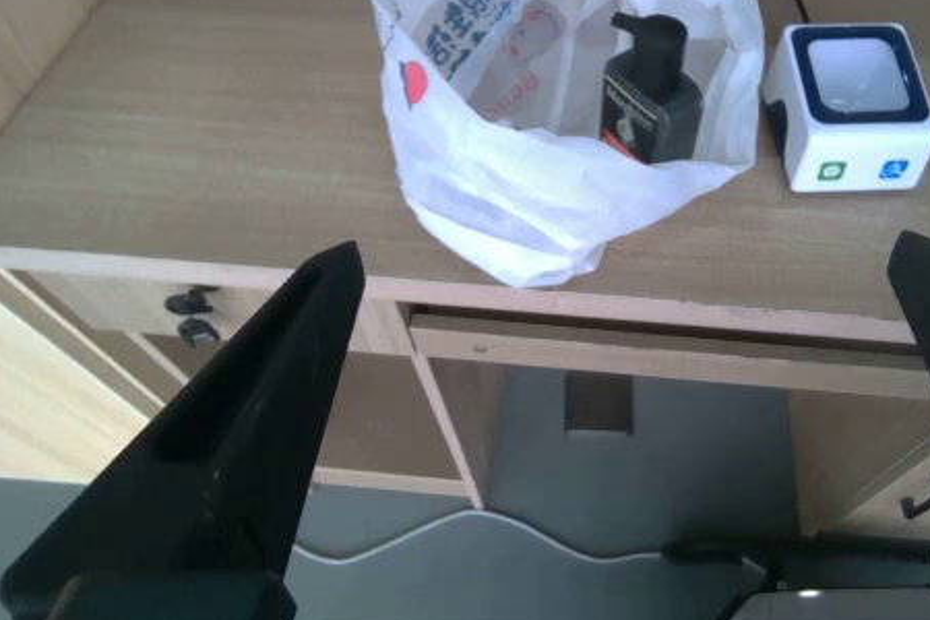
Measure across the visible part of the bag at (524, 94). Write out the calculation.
True size ≈ 26.4 cm
Opposite edges: (385, 108), (762, 71)
Size in pixels = √((762 − 385)² + (108 − 71)²) = 379 px
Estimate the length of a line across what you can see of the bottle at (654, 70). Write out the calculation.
True size ≈ 8.8 cm
Opposite edges: (647, 162), (659, 16)
Size in pixels = √((659 − 647)² + (162 − 16)²) = 146 px
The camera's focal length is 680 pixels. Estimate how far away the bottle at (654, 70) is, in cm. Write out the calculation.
Depth = focal length × true size ÷ size in pixels = 680 × 8.8 ÷ 146 = 41.0 cm
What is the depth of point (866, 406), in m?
0.839
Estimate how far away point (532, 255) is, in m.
0.422
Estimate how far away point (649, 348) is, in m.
0.541
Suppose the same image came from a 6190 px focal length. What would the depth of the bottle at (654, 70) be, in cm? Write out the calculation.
Depth = focal length × true size ÷ size in pixels = 6190 × 8.8 ÷ 146 = 373.1 cm
